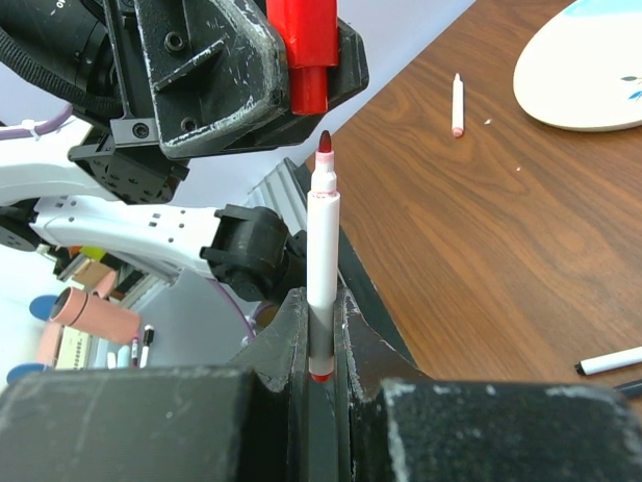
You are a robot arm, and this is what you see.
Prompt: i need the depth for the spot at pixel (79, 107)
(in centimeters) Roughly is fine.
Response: about 24 cm

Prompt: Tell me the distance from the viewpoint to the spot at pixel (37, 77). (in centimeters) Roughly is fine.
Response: about 22 cm

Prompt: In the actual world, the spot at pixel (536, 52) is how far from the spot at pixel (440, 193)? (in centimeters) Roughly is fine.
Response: about 19 cm

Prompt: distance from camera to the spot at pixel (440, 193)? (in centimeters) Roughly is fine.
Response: about 47 cm

